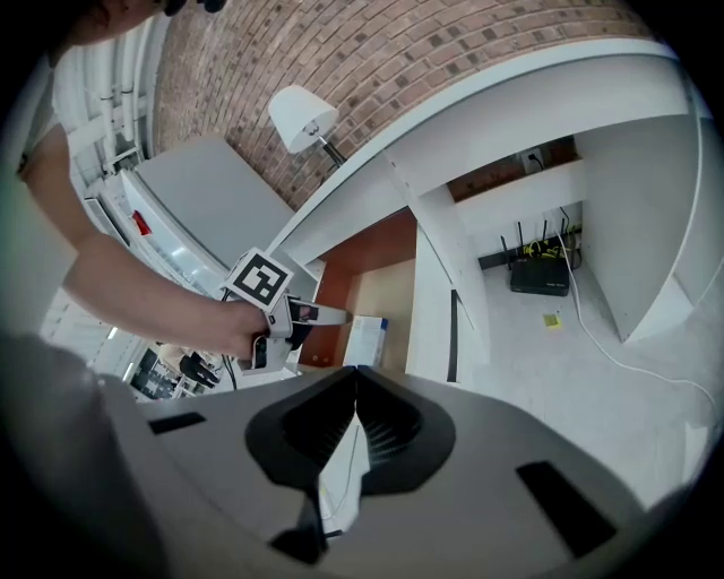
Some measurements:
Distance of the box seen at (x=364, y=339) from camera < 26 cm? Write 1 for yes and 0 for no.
0

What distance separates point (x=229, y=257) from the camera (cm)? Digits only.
61.2

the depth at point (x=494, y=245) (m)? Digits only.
0.655

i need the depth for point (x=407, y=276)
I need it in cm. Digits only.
37.0

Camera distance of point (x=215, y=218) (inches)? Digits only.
23.1

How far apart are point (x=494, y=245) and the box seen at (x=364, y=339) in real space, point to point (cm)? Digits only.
73.9

